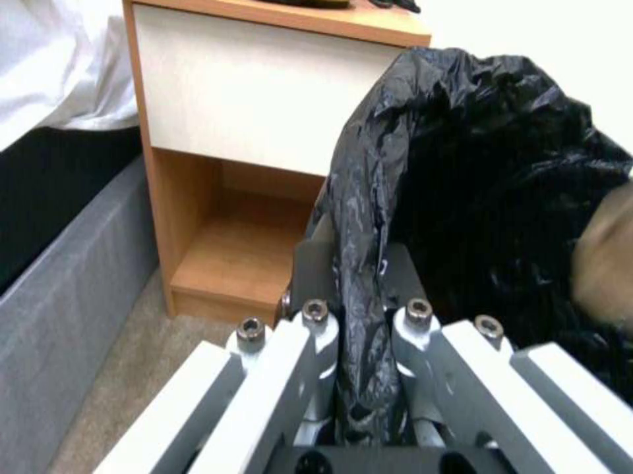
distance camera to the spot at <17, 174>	39.0 cm.
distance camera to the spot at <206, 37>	40.3 cm.
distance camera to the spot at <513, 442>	6.0 cm.
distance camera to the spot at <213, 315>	63.5 cm.
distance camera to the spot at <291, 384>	7.6 cm.
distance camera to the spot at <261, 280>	63.4 cm.
